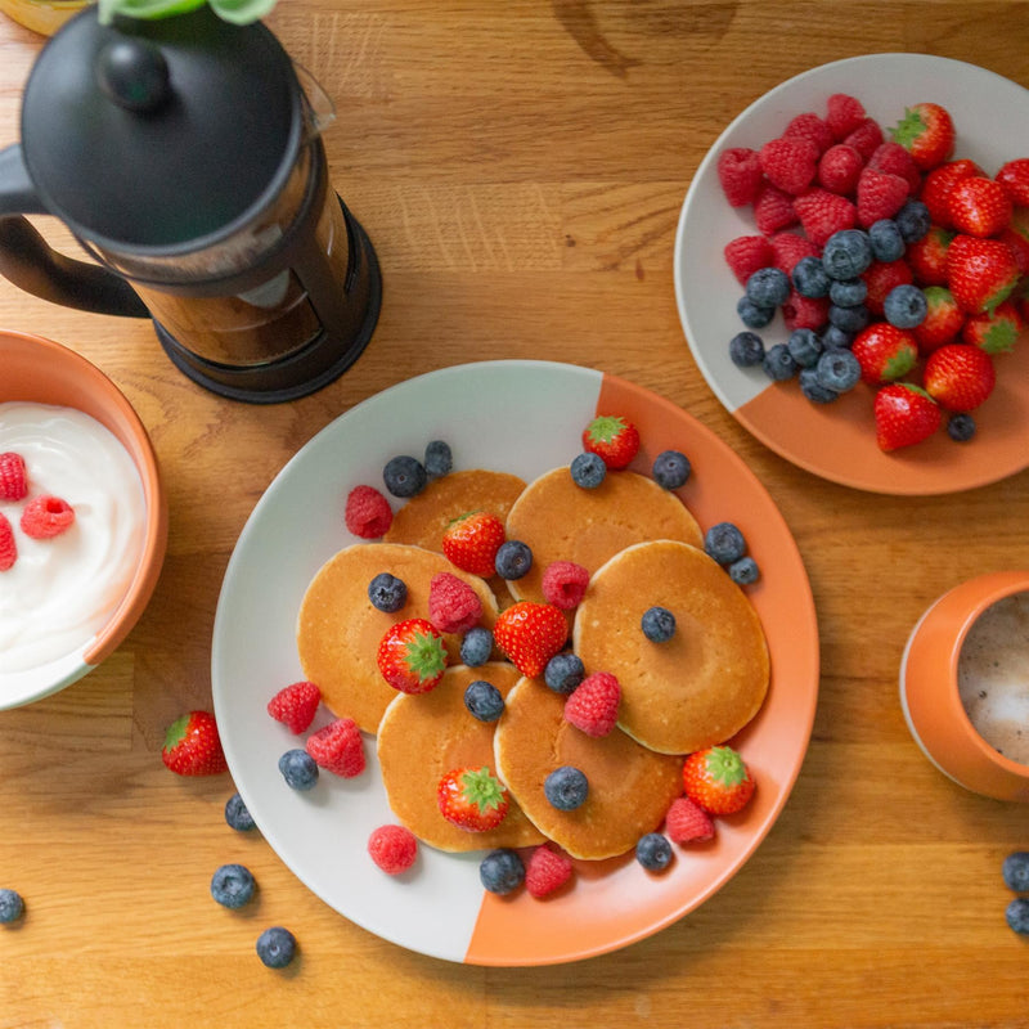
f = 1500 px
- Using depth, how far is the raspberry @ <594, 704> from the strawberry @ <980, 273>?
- 25.4 centimetres
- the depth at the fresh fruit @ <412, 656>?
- Its depth is about 64.4 centimetres.
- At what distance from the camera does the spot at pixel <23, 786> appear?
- 69.3 centimetres or so.
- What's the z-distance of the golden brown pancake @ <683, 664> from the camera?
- Around 66.9 centimetres.
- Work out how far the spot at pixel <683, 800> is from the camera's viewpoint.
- Estimated at 67.0 centimetres.
